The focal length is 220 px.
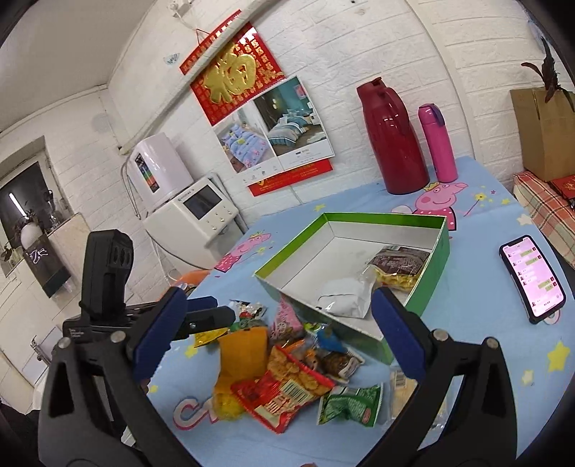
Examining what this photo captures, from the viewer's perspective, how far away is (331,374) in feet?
0.679

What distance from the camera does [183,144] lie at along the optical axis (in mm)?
916

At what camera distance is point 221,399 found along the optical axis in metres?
0.210

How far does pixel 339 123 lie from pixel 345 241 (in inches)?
14.80

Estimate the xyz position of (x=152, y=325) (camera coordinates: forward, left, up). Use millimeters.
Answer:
(73, 51, -41)

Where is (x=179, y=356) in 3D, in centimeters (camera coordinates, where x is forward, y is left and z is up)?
(38.1, 21.2, -28.3)

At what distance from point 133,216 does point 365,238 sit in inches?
45.80

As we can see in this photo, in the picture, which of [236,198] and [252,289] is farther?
[236,198]

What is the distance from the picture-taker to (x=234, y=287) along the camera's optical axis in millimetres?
538

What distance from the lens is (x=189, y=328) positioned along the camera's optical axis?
5.76 inches

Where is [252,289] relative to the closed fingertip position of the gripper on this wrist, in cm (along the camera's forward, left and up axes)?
(36.3, 5.9, -10.9)

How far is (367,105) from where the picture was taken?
0.460 metres

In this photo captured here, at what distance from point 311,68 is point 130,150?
3.491 ft

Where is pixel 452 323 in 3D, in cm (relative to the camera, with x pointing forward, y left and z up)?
(18.3, -21.1, -11.8)

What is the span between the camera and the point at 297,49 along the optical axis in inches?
20.26

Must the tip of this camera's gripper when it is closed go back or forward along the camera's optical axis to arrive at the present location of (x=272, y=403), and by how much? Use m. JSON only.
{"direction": "forward", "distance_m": 0.046}

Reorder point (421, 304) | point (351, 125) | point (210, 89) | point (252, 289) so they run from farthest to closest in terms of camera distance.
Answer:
point (210, 89)
point (351, 125)
point (252, 289)
point (421, 304)

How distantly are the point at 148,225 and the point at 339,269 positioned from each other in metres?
0.956

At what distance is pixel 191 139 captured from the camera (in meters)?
0.882

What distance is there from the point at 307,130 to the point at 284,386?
0.658 metres

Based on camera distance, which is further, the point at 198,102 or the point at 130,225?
the point at 130,225

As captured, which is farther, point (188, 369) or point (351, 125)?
point (351, 125)

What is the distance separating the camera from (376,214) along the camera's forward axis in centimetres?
36.5

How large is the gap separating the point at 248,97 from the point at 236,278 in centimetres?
58.6

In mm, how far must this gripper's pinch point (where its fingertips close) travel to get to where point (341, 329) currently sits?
149

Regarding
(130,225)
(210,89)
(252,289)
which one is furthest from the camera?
(130,225)

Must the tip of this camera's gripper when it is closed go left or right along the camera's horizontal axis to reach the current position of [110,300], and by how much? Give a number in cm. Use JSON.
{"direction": "left", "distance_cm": 14.3}
